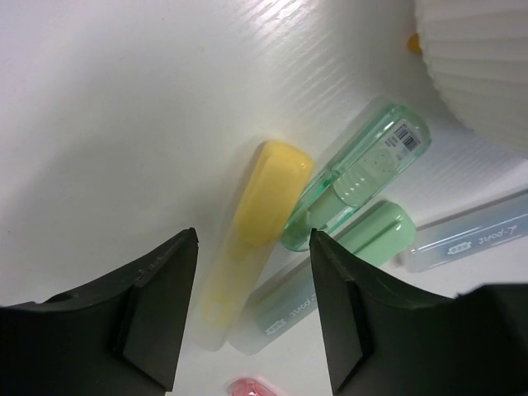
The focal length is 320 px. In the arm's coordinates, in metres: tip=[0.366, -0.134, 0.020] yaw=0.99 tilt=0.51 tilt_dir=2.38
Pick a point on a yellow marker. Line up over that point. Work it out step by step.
Yellow marker: at (256, 223)
Spot straight below the gripper: (252, 237)
Gap right in the picture ≈ 0.001 m
Gap up in the picture ≈ 0.007 m
Picture right, in the arm's axes = (cos(yaw), sin(yaw)) = (cos(0.99), sin(0.99)) = (0.549, 0.836)
Picture up, in the arm's axes = (-sin(yaw), cos(yaw)) = (-0.836, 0.549)
Move = gap right · picture right + gap up · picture up = 0.001 · (0.549, 0.836) + 0.007 · (-0.836, 0.549) = (-0.005, 0.005) m
New position = tip + move = (0.366, -0.134) + (-0.005, 0.005) = (0.361, -0.129) m
Distance to move = √((-0.005)² + 0.005²) = 0.007 m
Lined up before the move (within 0.02 m)? 0.007 < 0.02, so yes
